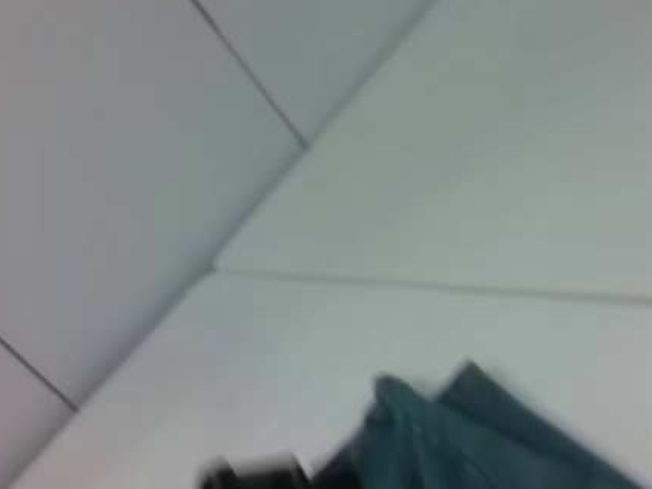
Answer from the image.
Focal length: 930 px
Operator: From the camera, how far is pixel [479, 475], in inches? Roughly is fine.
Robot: 20 in
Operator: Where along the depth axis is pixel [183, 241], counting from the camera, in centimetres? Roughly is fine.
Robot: 101 cm
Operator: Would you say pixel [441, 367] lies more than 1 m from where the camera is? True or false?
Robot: false
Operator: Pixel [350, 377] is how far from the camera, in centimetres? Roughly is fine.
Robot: 70 cm
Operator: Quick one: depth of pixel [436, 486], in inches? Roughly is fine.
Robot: 21 in
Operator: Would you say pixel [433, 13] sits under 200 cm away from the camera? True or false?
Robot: true
